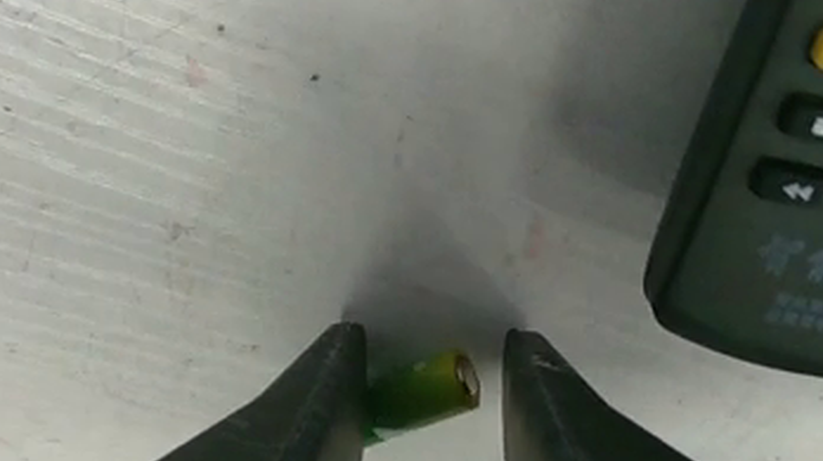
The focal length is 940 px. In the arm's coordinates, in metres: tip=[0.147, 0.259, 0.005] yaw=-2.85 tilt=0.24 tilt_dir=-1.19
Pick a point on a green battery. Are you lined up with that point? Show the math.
Green battery: pixel (436, 388)
Going straight down, the gripper lands at: (430, 343)
Gap right in the picture: about 0.001 m
Gap up in the picture: about -0.003 m
Picture right, in the arm's axes = (cos(yaw), sin(yaw)) = (cos(-2.85), sin(-2.85)) = (-0.958, -0.287)
Picture up, in the arm's axes = (-sin(yaw), cos(yaw)) = (0.287, -0.958)
Move = gap right * picture right + gap up * picture up = 0.001 * (-0.958, -0.287) + (-0.003) * (0.287, -0.958) = (-0.002, 0.003) m
Target = tip + move = (0.147, 0.259) + (-0.002, 0.003) = (0.145, 0.262) m
Distance to move = sqrt((-0.002)^2 + 0.003^2) = 0.004 m
Lined up (within 0.02 m)? 0.004 < 0.02, so yes
